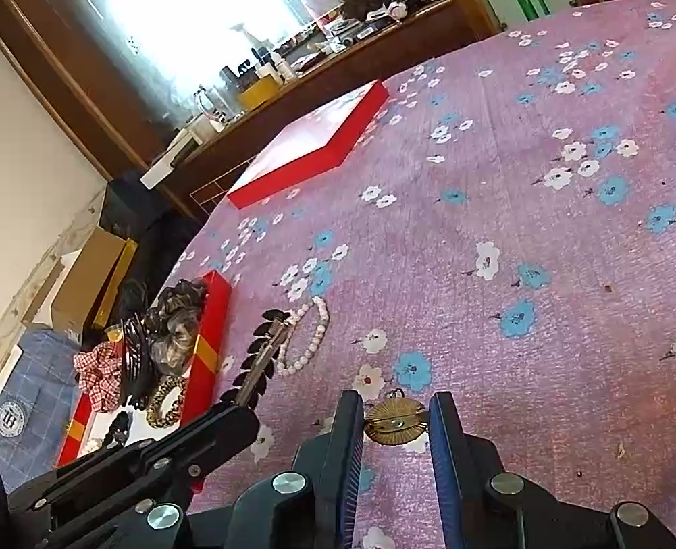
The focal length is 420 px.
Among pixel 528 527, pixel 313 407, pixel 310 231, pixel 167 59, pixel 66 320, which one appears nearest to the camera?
pixel 528 527

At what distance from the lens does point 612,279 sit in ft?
0.61

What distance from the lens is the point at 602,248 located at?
0.662 feet

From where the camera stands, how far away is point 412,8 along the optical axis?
0.76 m

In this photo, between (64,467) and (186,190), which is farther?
(186,190)

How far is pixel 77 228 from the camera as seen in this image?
63.78 inches

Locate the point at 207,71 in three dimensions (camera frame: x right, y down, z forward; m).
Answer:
(-0.459, -0.685, 1.246)

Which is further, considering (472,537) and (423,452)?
(423,452)

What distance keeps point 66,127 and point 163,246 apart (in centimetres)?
73.9

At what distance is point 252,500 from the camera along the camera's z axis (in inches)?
2.76

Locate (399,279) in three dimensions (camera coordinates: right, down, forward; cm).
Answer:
(4.4, 0.4, 29.9)

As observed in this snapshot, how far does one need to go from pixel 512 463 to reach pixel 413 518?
5.3 cm

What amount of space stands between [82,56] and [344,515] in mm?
1775

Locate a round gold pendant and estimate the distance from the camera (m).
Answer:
(397, 425), 0.120 m

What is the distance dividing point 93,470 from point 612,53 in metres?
0.59

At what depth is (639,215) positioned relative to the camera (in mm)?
199

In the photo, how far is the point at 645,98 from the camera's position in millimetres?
266

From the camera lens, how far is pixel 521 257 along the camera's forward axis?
0.776 ft
